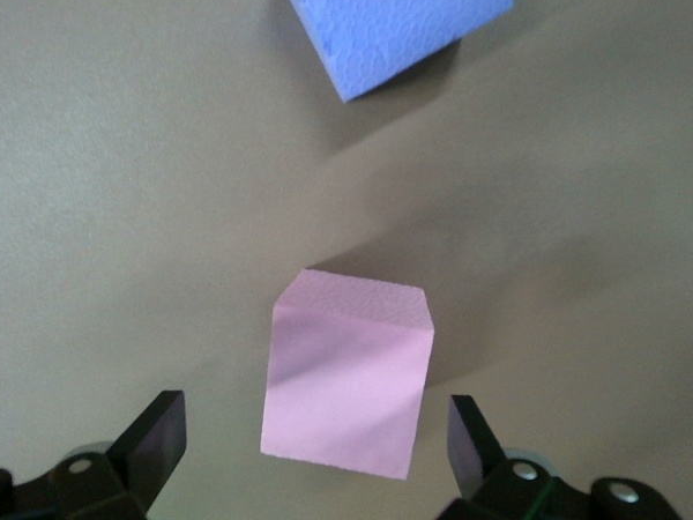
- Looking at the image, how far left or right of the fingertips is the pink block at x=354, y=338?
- 1.3 cm to the right
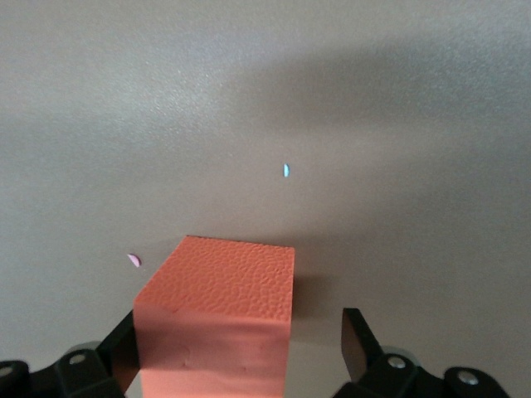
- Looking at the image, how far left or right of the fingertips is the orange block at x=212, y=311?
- 1.0 cm to the left
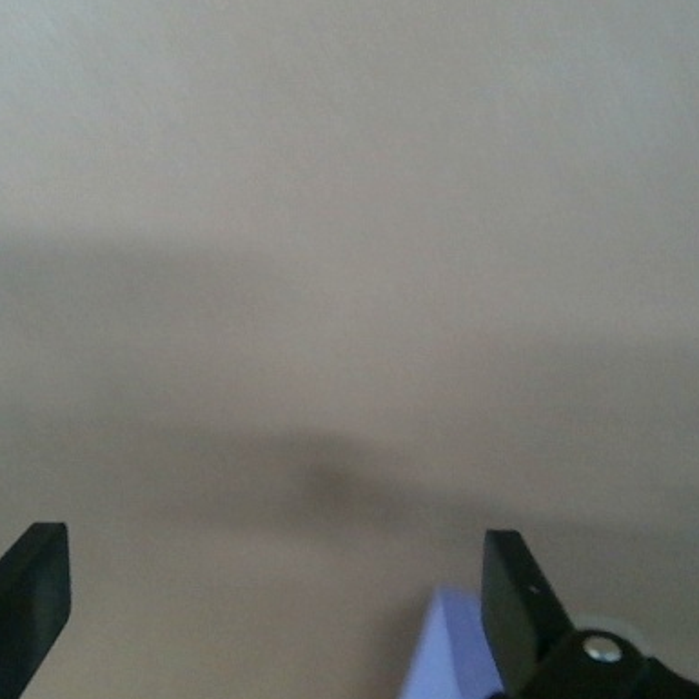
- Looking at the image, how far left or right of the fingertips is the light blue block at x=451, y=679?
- 5.5 cm to the right
